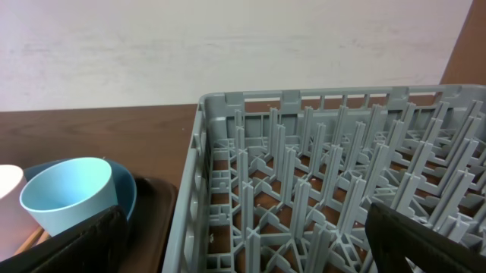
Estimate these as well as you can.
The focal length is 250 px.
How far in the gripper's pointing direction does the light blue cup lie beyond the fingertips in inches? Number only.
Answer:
5.7
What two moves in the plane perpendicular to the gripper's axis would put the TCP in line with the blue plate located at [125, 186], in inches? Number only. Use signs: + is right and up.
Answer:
(-5.6, -4.3)
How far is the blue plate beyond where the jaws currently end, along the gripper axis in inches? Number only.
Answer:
6.9
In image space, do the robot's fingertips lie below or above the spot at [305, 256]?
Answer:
above
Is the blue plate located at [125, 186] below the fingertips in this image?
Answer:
no
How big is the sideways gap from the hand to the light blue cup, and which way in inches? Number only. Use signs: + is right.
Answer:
-7.4
